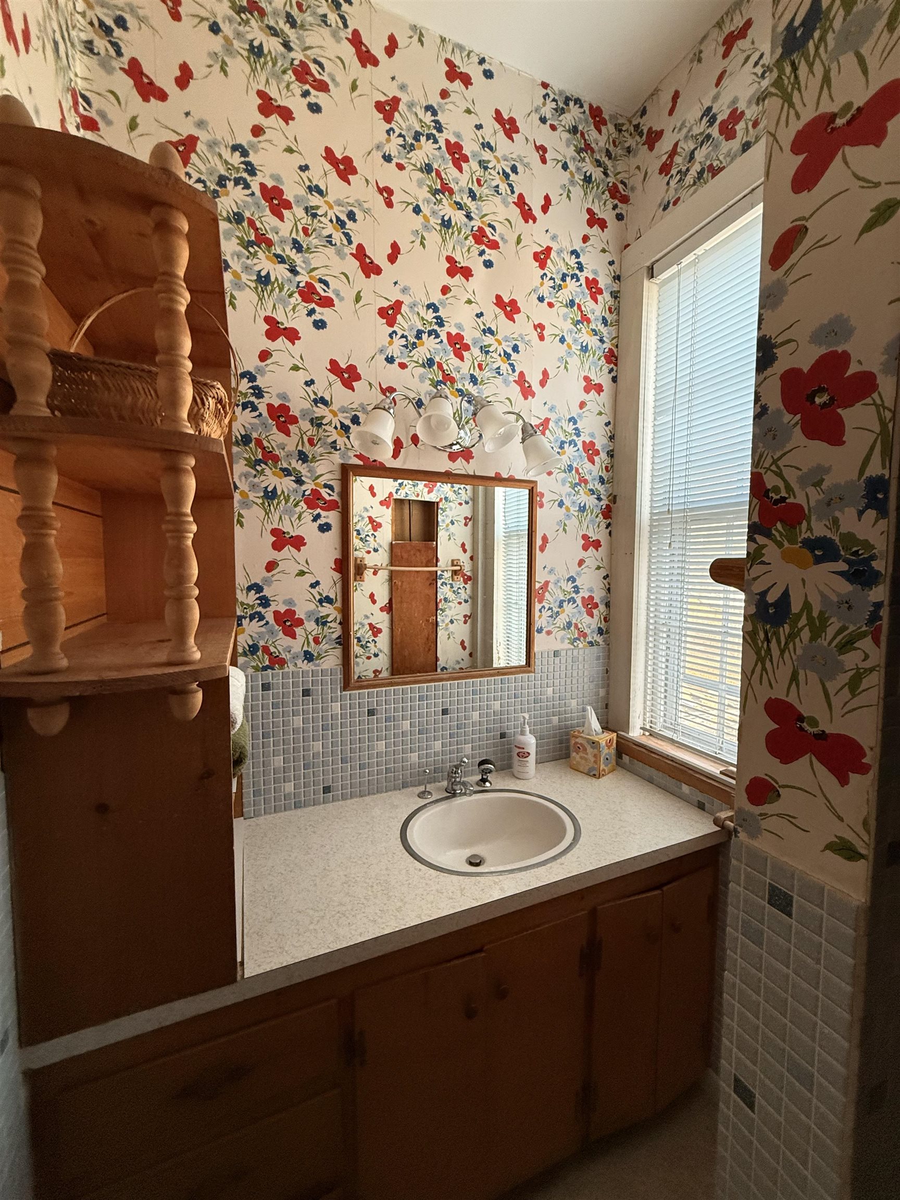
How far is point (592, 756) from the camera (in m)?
1.62
